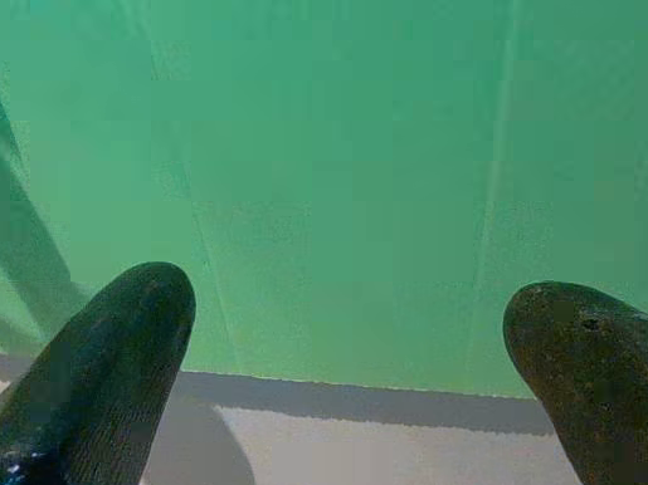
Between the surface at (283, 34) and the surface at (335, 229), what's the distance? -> 7.6 centimeters.
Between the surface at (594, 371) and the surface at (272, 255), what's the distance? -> 15.6 centimeters.
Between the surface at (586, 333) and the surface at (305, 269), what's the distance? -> 15.0 centimeters.
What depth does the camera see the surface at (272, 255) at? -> 21.8 centimeters.
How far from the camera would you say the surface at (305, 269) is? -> 22.0 centimeters.
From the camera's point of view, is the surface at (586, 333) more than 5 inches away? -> No.
